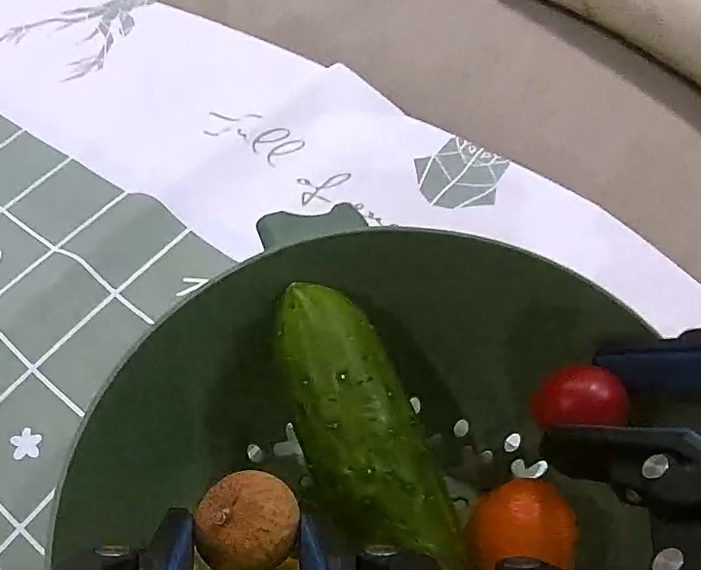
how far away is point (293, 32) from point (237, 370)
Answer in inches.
11.7 inches
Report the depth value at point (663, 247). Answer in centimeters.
32.9 centimeters
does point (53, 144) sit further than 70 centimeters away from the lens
No
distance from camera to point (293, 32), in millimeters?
417 millimeters
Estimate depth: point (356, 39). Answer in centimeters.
41.5 centimeters
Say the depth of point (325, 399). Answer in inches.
7.1 inches
